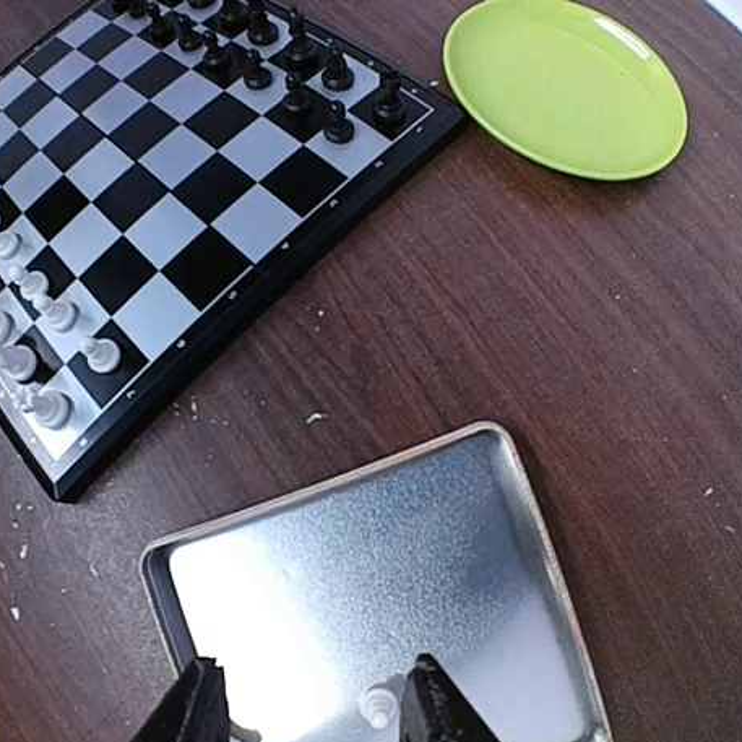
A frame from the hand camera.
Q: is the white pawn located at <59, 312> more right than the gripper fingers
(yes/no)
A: no
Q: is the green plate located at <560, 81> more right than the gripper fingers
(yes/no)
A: yes
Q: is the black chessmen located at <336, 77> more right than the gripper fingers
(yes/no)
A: yes
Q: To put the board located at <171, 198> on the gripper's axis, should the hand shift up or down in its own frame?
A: up
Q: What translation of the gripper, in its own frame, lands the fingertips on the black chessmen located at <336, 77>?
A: 1.5 centimeters right, 13.2 centimeters up and 24.4 centimeters forward
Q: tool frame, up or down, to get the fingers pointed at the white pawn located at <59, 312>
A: up
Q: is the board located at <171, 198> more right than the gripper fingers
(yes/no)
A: no
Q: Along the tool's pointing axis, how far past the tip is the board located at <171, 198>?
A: 21.3 centimeters
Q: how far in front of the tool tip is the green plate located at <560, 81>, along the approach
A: 25.6 centimeters
